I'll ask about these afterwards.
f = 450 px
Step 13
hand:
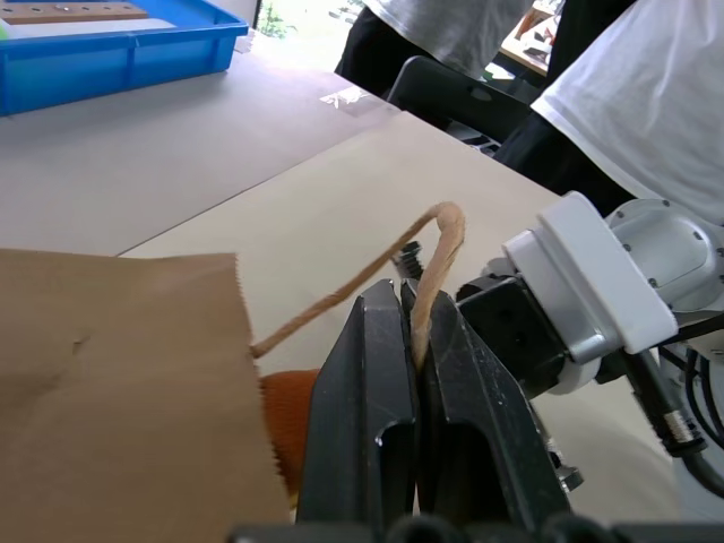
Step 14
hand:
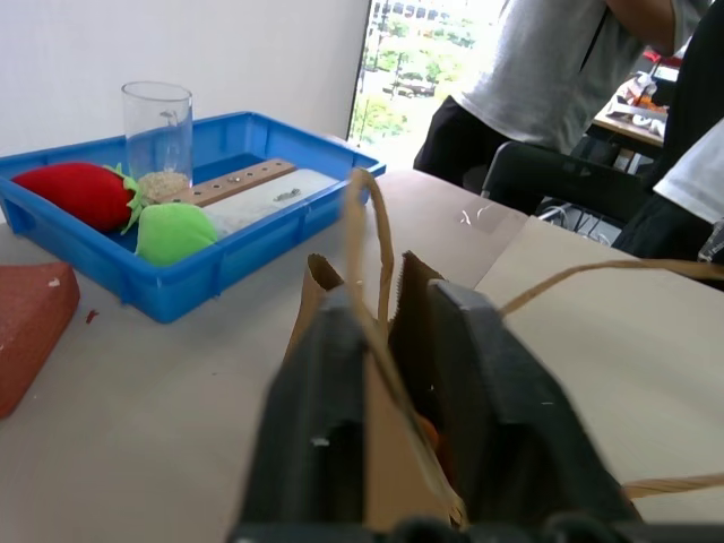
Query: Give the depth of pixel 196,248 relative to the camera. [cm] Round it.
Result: Approximately 37 centimeters.
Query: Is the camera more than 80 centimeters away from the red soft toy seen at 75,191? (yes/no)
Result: No.
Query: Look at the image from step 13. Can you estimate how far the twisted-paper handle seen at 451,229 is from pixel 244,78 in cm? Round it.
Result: Approximately 57 centimeters.
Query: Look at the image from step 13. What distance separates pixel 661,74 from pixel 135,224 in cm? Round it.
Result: Approximately 73 centimeters.
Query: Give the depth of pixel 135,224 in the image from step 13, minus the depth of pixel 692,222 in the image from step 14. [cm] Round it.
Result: -39 centimeters.
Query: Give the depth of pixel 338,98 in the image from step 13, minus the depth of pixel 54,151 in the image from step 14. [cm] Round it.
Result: 21 centimeters.
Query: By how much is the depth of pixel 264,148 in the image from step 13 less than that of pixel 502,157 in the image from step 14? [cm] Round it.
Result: 64 centimeters.
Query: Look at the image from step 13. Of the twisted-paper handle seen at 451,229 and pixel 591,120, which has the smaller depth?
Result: The twisted-paper handle seen at 451,229.
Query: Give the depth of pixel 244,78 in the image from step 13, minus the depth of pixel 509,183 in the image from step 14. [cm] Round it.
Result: -55 centimeters.
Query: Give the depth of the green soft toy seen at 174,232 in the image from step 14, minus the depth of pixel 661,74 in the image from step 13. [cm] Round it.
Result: -29 centimeters.
